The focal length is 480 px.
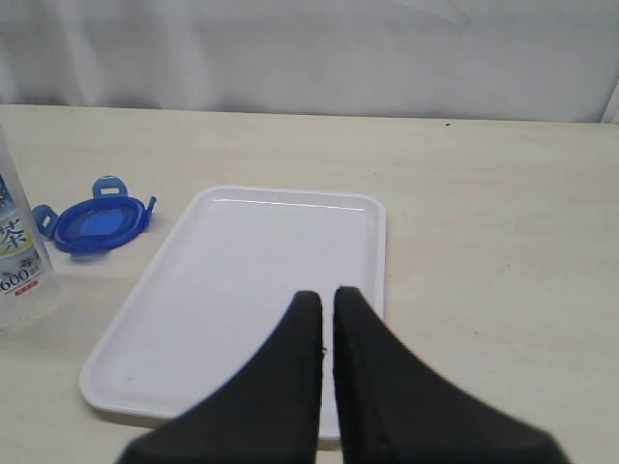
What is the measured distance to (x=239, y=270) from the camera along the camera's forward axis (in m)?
0.429

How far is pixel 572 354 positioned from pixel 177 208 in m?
0.386

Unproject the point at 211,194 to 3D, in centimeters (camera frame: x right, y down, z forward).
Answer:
(-10.5, -2.0, 51.7)

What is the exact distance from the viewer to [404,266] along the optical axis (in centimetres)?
42.9

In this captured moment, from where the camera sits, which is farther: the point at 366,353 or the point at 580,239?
the point at 580,239

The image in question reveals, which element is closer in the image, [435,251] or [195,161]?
[435,251]

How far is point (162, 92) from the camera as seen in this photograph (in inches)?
28.97

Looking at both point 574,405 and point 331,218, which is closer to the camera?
point 574,405

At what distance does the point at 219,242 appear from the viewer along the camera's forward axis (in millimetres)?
462

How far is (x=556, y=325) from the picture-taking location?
0.370 m

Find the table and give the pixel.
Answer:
[140, 266]

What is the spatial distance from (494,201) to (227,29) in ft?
1.393

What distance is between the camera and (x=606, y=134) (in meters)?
0.634

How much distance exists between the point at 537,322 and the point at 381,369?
345mm

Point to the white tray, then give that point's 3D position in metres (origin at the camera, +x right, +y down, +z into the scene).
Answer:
(232,290), at (-0.065, 0.066, 0.407)

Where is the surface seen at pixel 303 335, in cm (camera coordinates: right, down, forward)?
(-0.1, 2.3, 9.1)

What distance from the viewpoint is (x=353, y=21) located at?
2.093 feet

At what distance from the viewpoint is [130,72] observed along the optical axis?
72.4 centimetres

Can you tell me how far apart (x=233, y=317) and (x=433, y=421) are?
1.105ft
